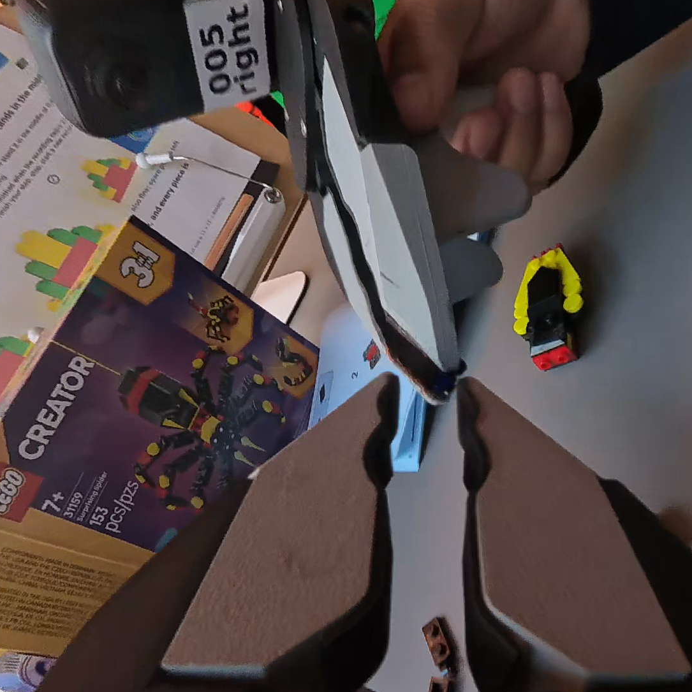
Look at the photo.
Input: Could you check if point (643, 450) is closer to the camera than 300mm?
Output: Yes.
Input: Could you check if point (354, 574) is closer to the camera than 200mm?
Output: Yes.
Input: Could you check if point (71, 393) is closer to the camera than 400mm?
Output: Yes.
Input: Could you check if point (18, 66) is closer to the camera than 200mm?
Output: No.
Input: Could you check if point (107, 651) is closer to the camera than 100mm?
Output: Yes.
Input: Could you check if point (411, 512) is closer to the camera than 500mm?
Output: Yes.
